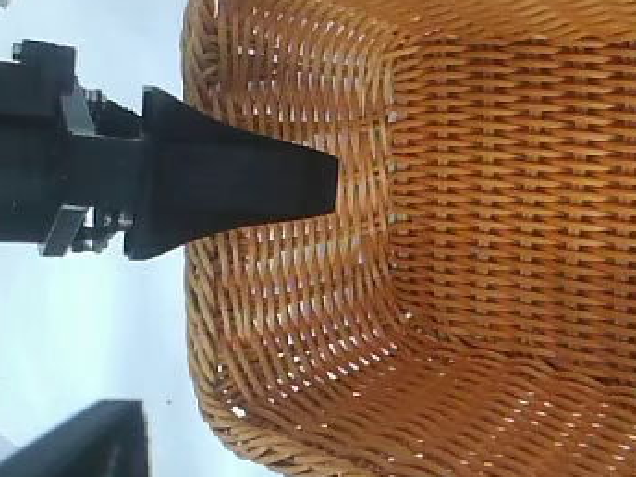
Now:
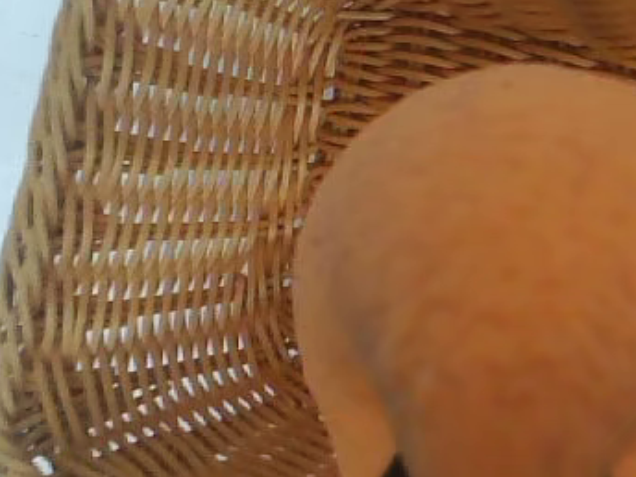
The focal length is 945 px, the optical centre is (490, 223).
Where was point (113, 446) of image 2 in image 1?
[283, 395]
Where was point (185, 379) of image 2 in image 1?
[330, 345]
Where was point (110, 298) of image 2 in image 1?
[264, 295]
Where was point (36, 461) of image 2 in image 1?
[233, 409]
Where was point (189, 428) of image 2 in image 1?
[335, 377]
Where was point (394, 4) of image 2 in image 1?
[418, 38]
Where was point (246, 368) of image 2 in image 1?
[375, 332]
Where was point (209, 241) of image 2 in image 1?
[327, 243]
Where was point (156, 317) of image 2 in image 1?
[300, 303]
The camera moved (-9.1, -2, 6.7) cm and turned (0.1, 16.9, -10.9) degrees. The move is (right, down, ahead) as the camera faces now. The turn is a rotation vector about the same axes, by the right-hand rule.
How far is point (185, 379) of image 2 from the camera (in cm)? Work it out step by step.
In image 1: (330, 345)
Lens distortion: small
Corrected for the turn = (330, 345) rotated by (-0.1, -16.9, 10.9) degrees = (-3, 295)
Parallax in x = -3 - 185 = -188 px
Pixels from centre = -3 - 490 = -493 px
Depth = (focal length × move right - pixels from centre × move ahead) / parallax = (945 × (-9.1) - (-493) × 6.7) / (-188) = (-8599.5 - (-3303.1)) / (-188) = -5296.4 / (-188) = 28.2 cm
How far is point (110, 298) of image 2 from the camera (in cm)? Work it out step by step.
In image 1: (264, 295)
Lens distortion: small
Corrected for the turn = (264, 295) rotated by (-0.1, -16.9, 10.9) degrees = (-73, 227)
Parallax in x = -73 - 110 = -183 px
Pixels from centre = -73 - 490 = -563 px
Depth = (focal length × move right - pixels from centre × move ahead) / parallax = (945 × (-9.1) - (-563) × 6.7) / (-183) = (-8599.5 - (-3772.1)) / (-183) = -4827.4 / (-183) = 26.4 cm
